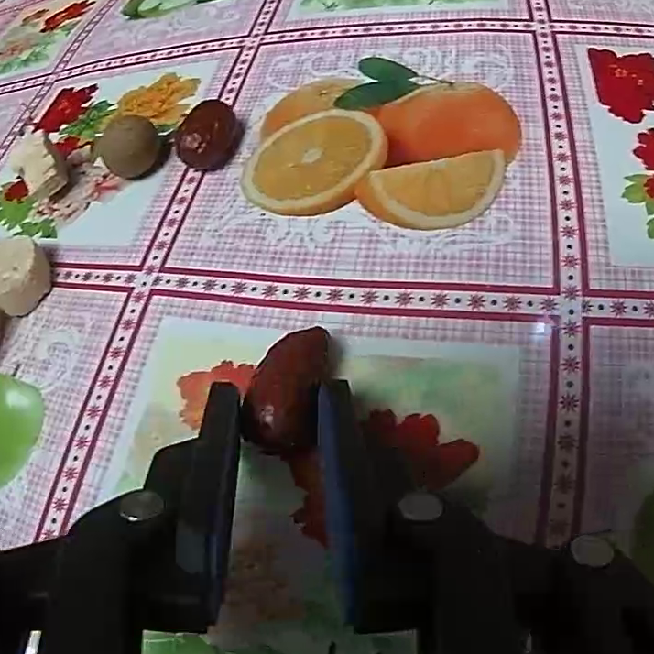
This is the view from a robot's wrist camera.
The width of the orange located at (308, 168) is 4.9 cm.
From where the picture was taken, the orange located at (308, 168) is about 17.9 cm away.
